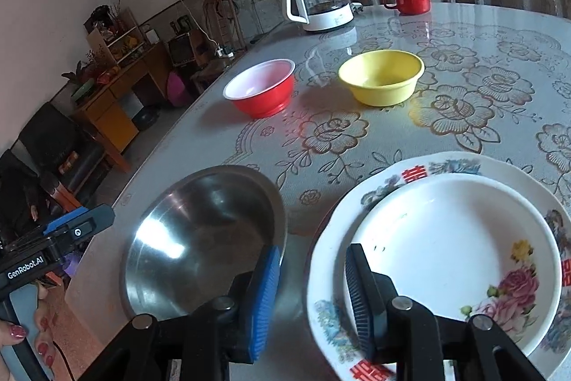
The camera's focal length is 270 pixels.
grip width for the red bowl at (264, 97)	4 in.
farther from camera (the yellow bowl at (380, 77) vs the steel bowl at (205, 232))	The yellow bowl.
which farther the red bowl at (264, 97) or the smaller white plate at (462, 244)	The red bowl.
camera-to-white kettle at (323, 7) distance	23 in.
